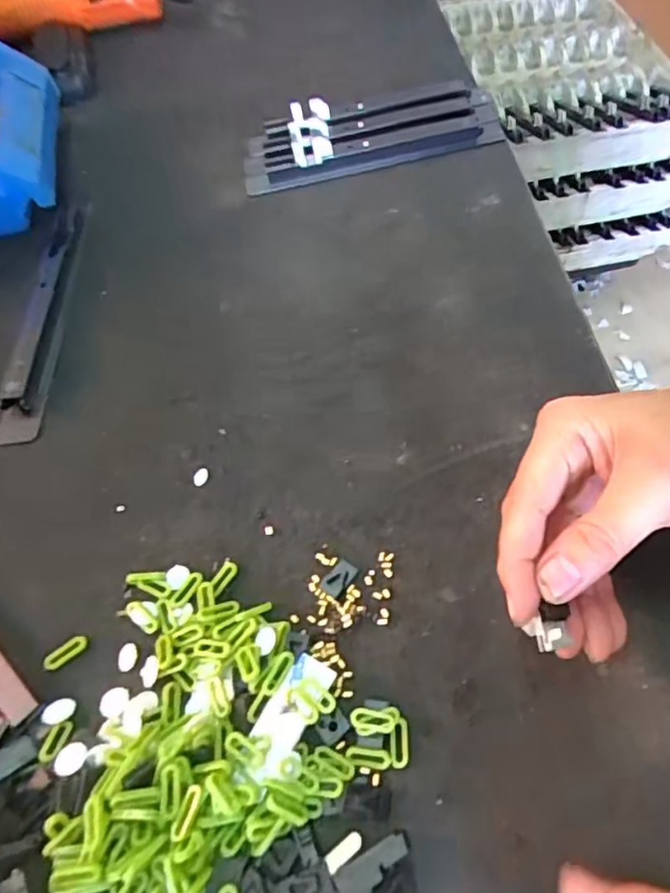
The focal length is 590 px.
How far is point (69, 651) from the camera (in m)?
0.285
